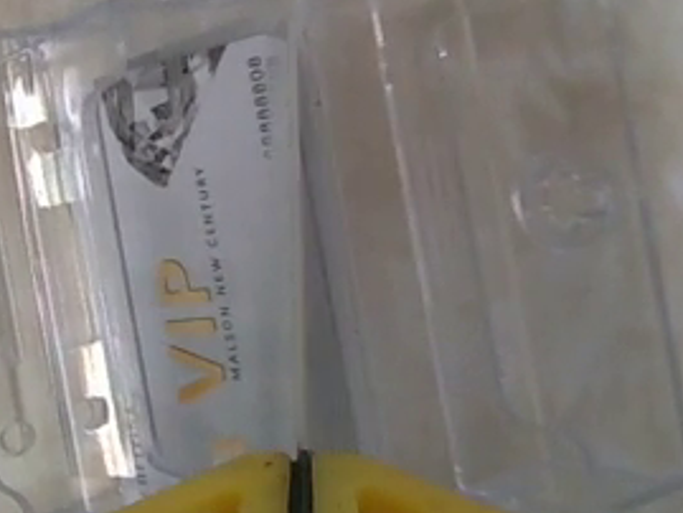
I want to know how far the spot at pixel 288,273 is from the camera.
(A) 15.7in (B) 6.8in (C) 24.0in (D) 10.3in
B

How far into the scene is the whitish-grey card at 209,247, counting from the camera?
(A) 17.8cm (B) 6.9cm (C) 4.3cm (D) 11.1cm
A

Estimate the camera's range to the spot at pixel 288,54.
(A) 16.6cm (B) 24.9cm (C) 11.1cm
A

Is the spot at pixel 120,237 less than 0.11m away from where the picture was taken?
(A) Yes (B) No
B

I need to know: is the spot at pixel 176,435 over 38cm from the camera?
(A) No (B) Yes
A

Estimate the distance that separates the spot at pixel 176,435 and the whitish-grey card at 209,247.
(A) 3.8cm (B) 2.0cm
A

